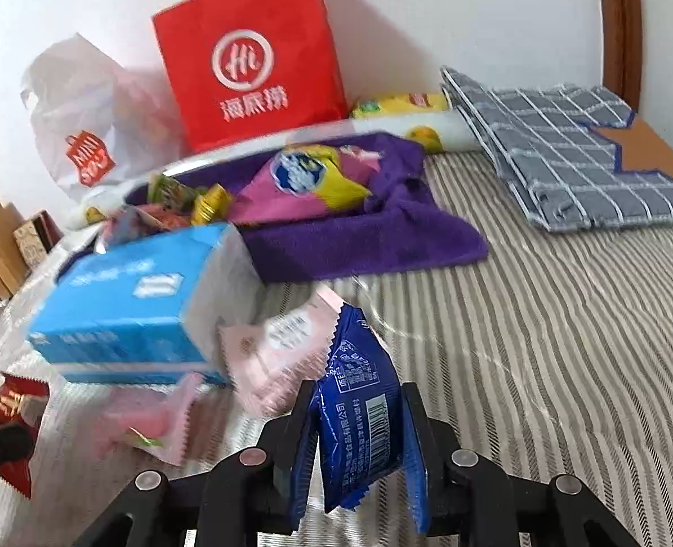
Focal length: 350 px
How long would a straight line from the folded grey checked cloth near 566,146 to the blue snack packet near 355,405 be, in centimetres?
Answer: ~34.9 centimetres
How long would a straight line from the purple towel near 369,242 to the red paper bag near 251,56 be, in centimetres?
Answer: ~33.3 centimetres
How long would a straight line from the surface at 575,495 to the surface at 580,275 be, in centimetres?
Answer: ~18.2 centimetres
